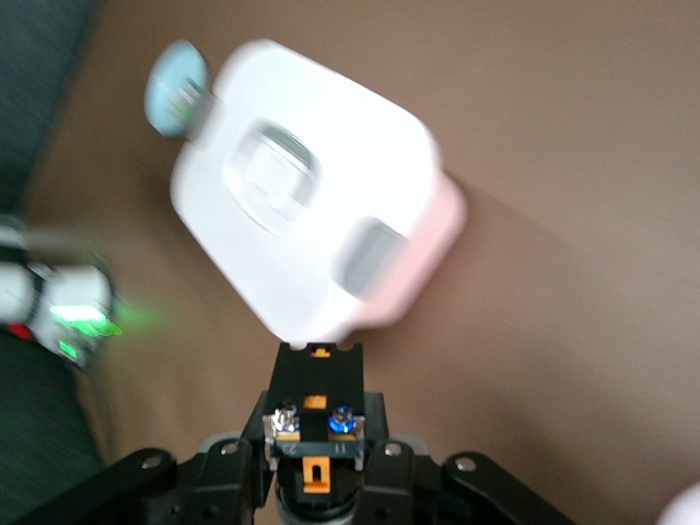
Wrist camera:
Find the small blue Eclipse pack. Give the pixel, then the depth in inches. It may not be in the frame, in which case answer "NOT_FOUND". NOT_FOUND
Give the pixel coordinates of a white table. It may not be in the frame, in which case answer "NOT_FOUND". NOT_FOUND
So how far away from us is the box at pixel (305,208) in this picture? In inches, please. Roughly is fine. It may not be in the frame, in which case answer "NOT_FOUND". 16in
